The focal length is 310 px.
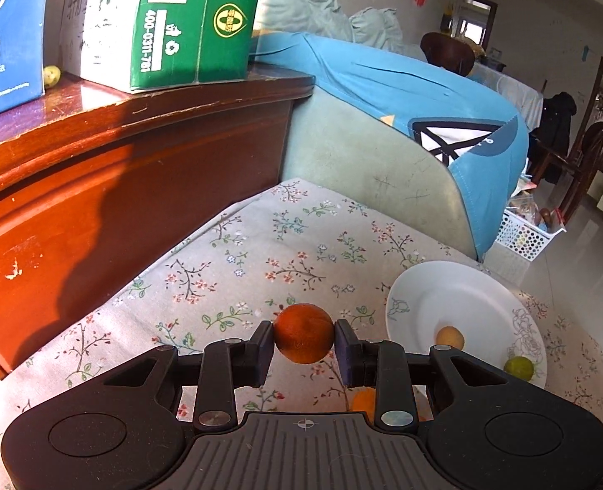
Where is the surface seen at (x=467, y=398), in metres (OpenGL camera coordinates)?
(0.039, -0.036, -0.059)

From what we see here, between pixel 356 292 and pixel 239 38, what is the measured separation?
0.264 m

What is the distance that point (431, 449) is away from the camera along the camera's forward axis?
1.87 inches

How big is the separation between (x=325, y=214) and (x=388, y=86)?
185mm

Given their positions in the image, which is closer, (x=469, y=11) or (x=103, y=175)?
(x=103, y=175)

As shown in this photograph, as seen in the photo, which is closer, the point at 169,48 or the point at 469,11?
the point at 169,48

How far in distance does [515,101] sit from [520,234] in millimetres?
1364

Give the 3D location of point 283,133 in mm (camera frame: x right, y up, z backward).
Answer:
(-25, 154, -411)

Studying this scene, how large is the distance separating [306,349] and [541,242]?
130.0 cm

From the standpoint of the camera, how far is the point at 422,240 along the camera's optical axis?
0.386 meters

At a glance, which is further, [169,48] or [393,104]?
[393,104]

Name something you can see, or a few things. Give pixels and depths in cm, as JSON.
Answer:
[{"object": "blue cloth", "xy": [411, 89], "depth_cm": 32.9}, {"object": "red-brown wooden cabinet", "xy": [118, 164], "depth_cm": 21.2}, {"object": "white plate", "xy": [431, 294], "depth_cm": 31.5}]

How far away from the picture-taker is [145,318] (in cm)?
24.0

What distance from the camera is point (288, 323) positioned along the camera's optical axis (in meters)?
0.138

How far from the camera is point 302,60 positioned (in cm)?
38.0

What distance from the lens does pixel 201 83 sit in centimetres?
22.3

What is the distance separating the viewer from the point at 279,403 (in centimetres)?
20.9

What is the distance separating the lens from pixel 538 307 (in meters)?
0.329
